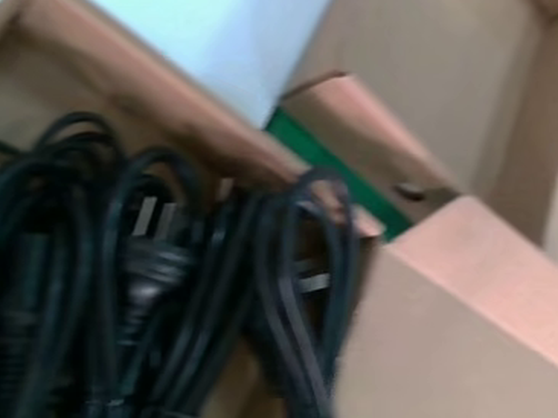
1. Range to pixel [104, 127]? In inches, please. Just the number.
10.5
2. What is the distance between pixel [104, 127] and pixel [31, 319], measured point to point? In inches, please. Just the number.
3.6
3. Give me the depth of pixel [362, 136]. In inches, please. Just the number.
12.5
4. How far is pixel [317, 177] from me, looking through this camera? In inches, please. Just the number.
10.5
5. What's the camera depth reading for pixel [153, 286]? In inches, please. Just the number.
9.1
